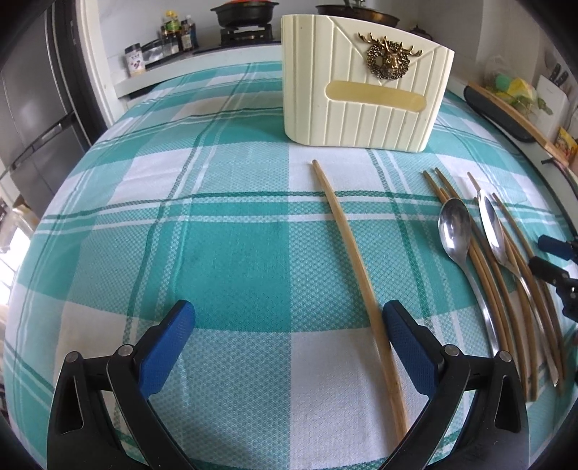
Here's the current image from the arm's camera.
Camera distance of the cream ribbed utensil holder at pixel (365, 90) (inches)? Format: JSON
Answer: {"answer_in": 6}
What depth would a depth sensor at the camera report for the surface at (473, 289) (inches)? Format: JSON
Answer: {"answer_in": 4}
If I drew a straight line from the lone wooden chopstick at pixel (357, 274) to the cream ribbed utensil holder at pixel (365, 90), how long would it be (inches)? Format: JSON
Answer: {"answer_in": 6}
